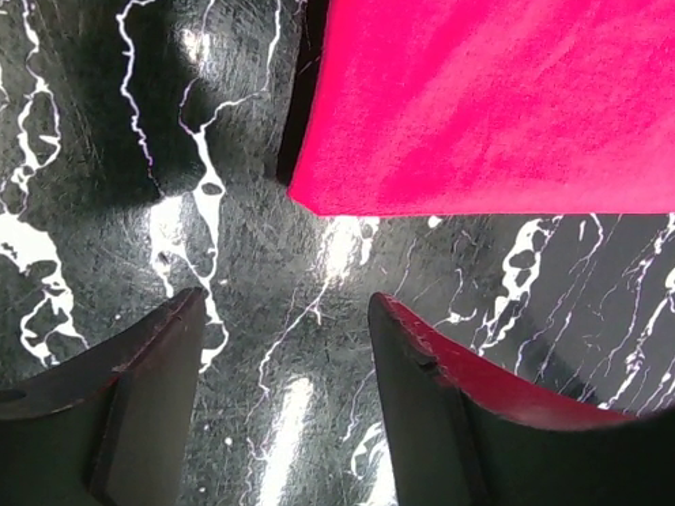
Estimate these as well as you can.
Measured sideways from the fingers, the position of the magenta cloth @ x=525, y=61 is 8.3cm right.
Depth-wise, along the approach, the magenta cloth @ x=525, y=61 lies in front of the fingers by 8.7cm.
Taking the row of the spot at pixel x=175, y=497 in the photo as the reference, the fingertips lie above it.
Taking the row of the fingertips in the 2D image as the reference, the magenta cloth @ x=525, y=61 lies above it.
